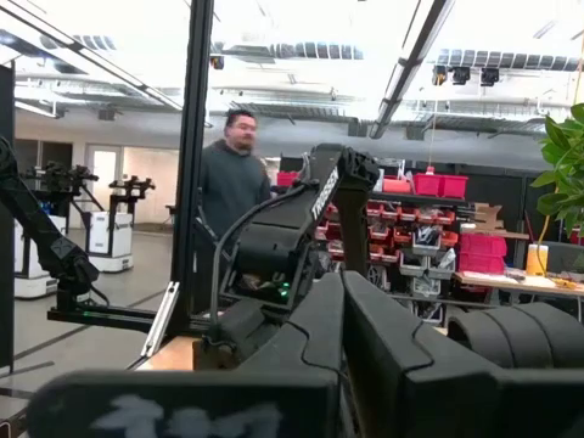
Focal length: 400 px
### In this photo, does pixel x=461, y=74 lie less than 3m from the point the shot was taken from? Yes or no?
No

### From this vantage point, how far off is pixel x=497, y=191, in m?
I'd estimate 3.79m.

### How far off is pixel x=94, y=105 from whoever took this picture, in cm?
Looks like 453cm.

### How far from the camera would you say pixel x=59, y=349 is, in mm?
2444mm or so.

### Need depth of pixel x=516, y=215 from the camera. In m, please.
Its depth is about 3.76m.

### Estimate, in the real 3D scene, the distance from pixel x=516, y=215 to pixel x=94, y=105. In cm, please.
Approximately 469cm.

